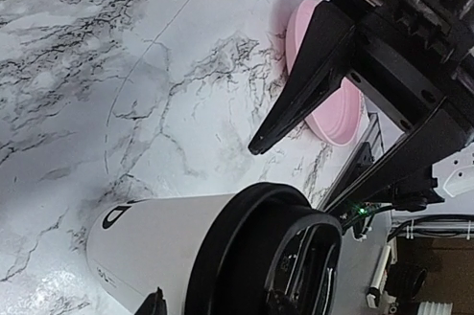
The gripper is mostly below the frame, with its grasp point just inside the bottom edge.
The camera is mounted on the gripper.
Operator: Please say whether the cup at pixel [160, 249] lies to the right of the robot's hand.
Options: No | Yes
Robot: No
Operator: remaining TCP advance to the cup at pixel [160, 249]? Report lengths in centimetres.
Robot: 3.2 cm
